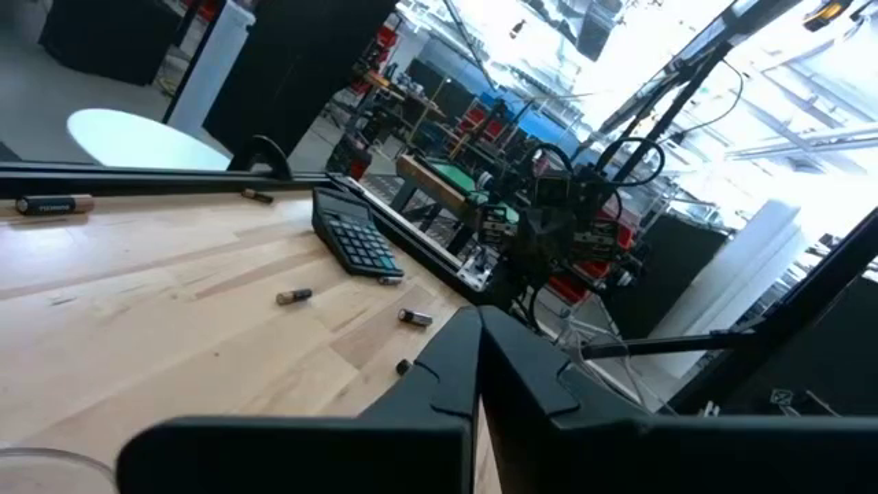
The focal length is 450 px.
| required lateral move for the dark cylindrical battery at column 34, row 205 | Left |
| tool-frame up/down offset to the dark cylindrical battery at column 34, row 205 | Down: 1.0 in |
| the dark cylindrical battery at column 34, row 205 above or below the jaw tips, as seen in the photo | Above |
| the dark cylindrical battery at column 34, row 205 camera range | 12.9 in |
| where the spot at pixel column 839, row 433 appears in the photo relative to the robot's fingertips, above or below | Below |
